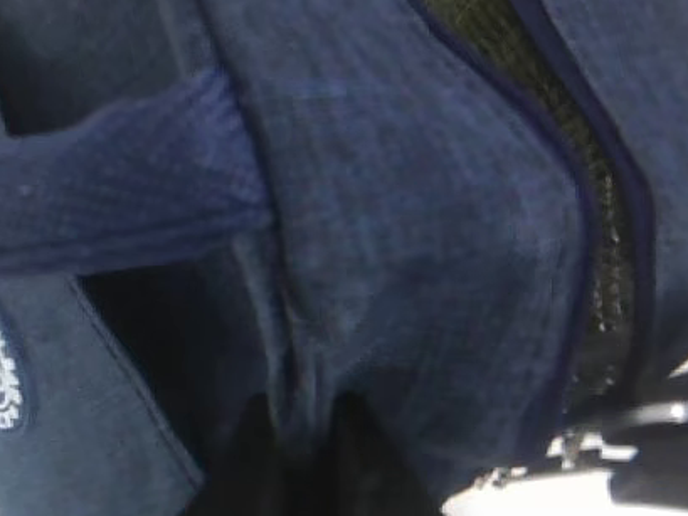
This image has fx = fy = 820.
Operator: Tell me the distance from the viewpoint to the spot at pixel (243, 469). Answer in a sentence.
Robot: Measured from the camera, the spot at pixel (243, 469) is 9.3 centimetres away.
Operator: How far off is the spot at pixel (229, 96) from whoever took this picture? Answer in a sentence.
Robot: From the lens, the spot at pixel (229, 96) is about 9.3 centimetres away.
Operator: Can you tell how far the spot at pixel (158, 190) is from the camera? Answer in a sentence.
Robot: The camera is separated from the spot at pixel (158, 190) by 9.1 centimetres.
Operator: Compute the depth of the spot at pixel (226, 157) in camera coordinates. Answer in a sentence.
Robot: The camera depth at the spot at pixel (226, 157) is 9.1 centimetres.
Operator: Depth reading at the spot at pixel (207, 491)? Answer in a sentence.
Robot: The depth of the spot at pixel (207, 491) is 8.9 centimetres.
